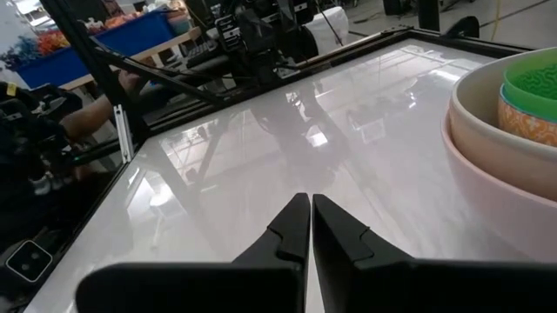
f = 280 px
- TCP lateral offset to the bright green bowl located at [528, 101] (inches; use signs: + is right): 5.5
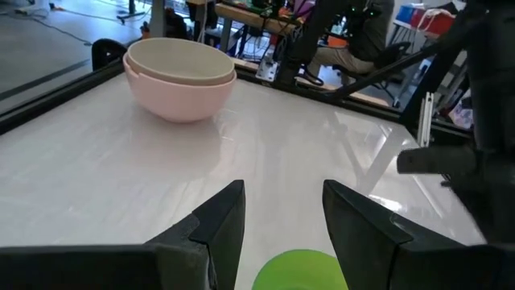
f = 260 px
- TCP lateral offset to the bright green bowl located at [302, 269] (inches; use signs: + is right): 1.2
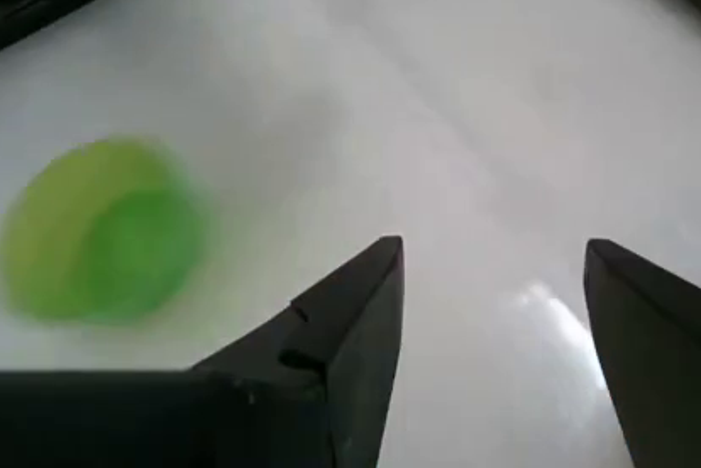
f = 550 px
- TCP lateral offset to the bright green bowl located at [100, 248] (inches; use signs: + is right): -9.2
